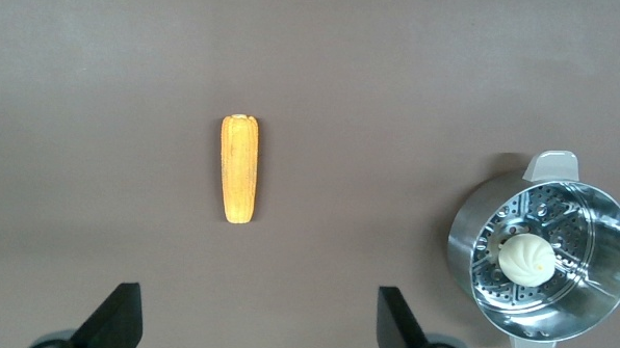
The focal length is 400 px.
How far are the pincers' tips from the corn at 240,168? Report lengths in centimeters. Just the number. 39.5
